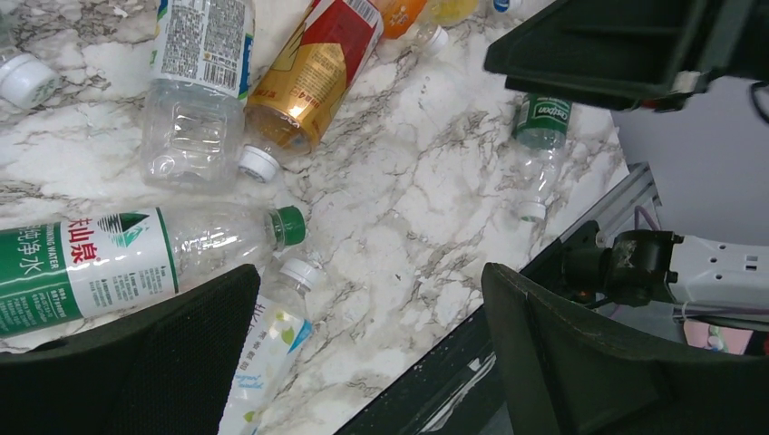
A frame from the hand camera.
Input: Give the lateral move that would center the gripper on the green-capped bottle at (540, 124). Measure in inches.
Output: right 8.0 inches
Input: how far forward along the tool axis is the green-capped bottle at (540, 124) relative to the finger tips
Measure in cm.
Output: roughly 32.7 centimetres
